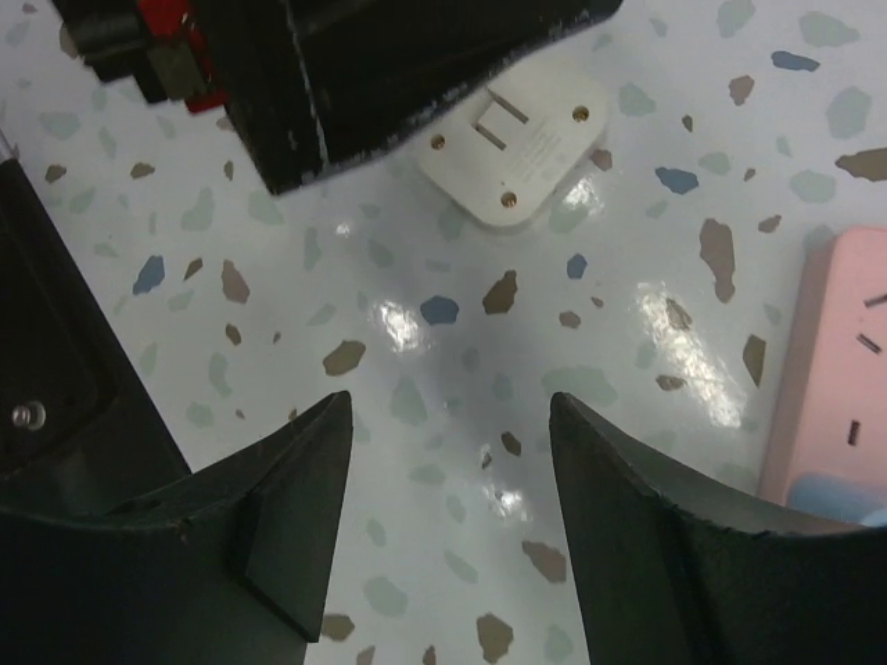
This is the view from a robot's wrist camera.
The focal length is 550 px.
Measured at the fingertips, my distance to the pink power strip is 4.8 in.
